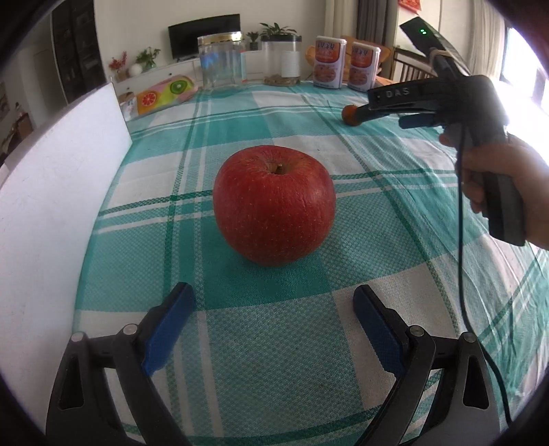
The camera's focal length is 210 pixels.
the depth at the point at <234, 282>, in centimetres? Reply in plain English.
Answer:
The point at <234, 282> is at a depth of 12.0 cm.
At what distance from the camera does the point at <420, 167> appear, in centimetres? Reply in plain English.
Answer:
The point at <420, 167> appears at a camera distance of 19.5 cm.
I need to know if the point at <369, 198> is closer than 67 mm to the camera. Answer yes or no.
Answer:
No
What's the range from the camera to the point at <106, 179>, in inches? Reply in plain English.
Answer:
In camera coordinates, the point at <106, 179> has a depth of 6.8 in.
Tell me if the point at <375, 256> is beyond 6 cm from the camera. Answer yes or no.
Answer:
Yes
